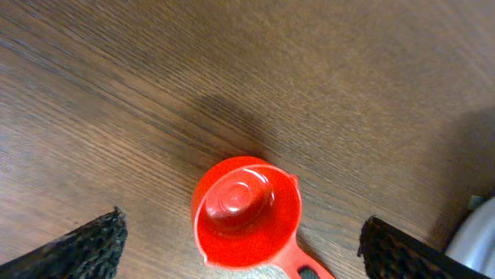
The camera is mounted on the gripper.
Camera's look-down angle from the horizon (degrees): 75 degrees
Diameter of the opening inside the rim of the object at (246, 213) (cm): 5.4 cm
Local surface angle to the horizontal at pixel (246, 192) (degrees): 13 degrees
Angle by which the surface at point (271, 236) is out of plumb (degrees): 31 degrees
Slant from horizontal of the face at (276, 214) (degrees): 64 degrees
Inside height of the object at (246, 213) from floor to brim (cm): 2.5 cm
